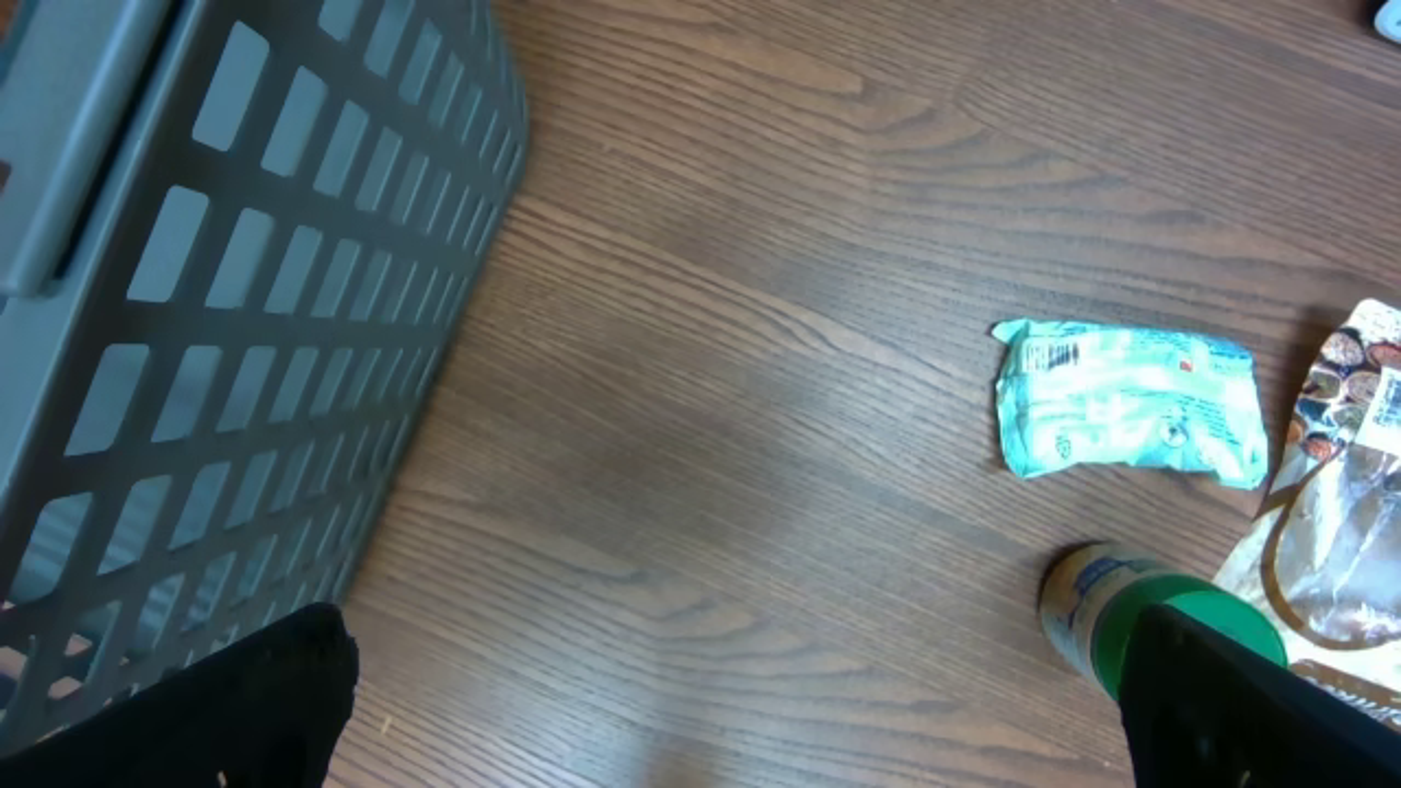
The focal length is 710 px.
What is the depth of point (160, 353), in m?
0.16
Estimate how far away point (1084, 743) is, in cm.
37.4
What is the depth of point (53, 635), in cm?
16.4
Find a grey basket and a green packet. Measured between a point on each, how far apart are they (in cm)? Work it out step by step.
Grey basket: at (230, 307), depth ≈ 17.7 cm
Green packet: at (1117, 395), depth ≈ 33.9 cm
Difference across the image ≈ 31.8 cm
Depth difference = 33.9 - 17.7 = 16.2 cm
Straight-line distance = √(difference across the image² + depth difference²) = √(31.8² + 16.2²) = 35.7 cm
